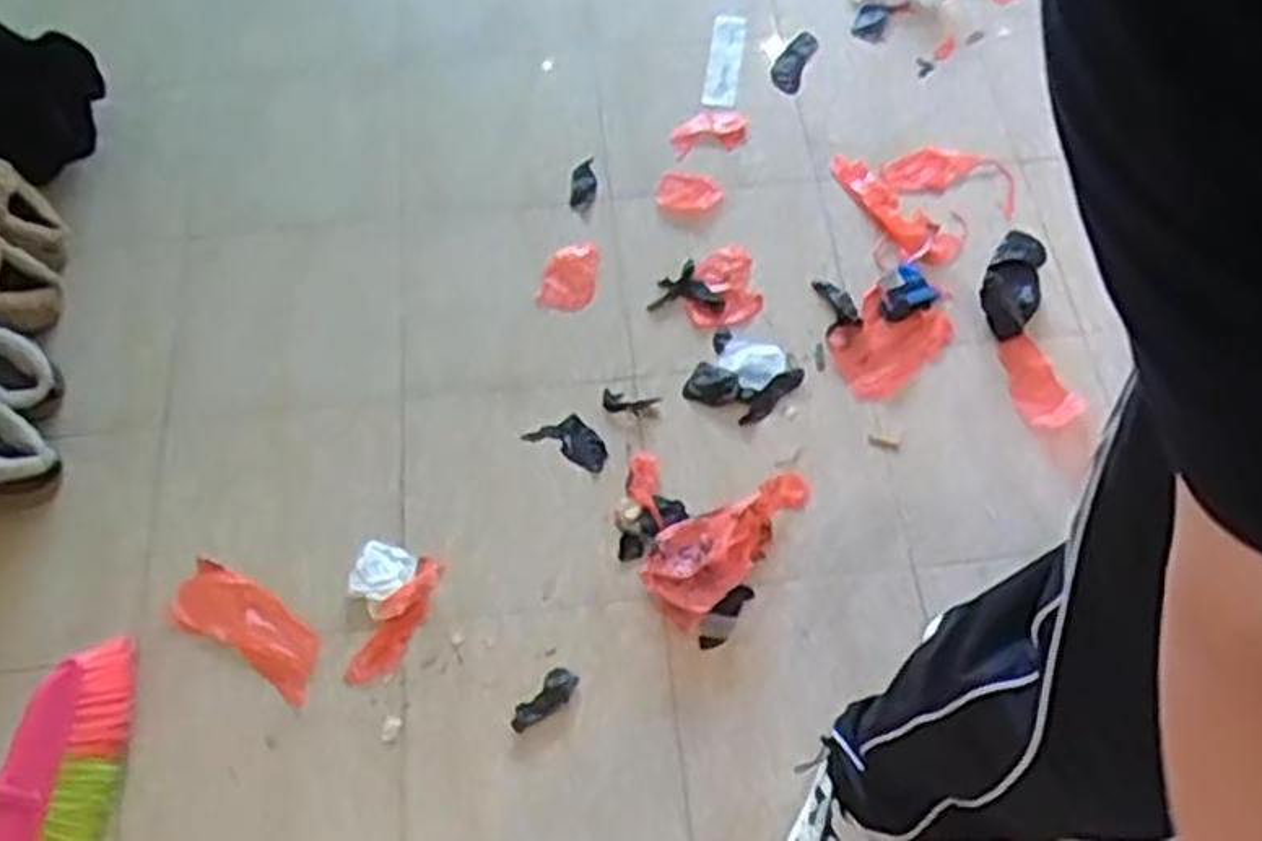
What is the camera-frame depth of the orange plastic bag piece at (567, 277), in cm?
150.5
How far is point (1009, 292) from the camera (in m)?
1.465
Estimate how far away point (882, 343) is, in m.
1.419
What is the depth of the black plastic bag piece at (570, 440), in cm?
137.4
